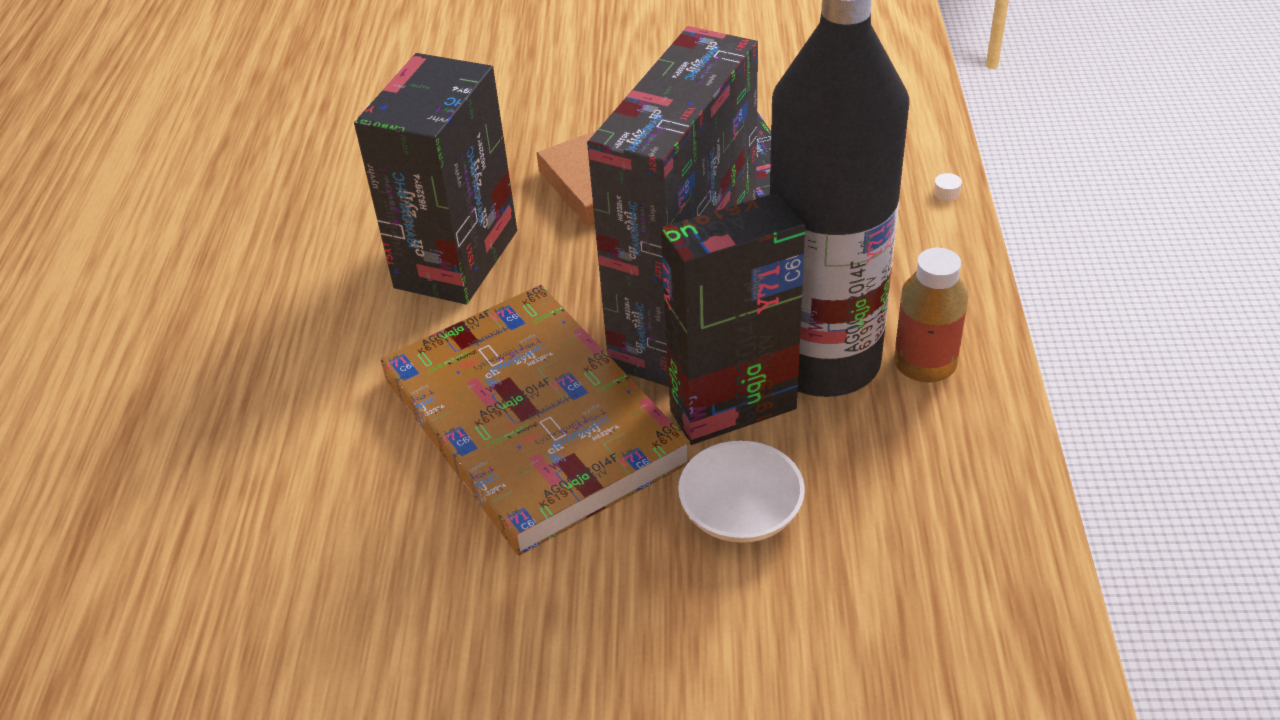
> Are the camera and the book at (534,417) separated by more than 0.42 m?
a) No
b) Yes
b)
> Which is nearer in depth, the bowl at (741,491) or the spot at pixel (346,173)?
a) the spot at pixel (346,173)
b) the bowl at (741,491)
b)
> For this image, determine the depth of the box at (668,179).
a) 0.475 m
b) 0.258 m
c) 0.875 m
c)
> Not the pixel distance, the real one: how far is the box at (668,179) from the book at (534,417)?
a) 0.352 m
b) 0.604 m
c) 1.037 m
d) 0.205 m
d)
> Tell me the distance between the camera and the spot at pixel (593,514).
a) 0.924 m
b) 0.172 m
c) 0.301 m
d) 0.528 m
a)
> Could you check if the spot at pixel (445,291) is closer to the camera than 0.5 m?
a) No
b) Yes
a)
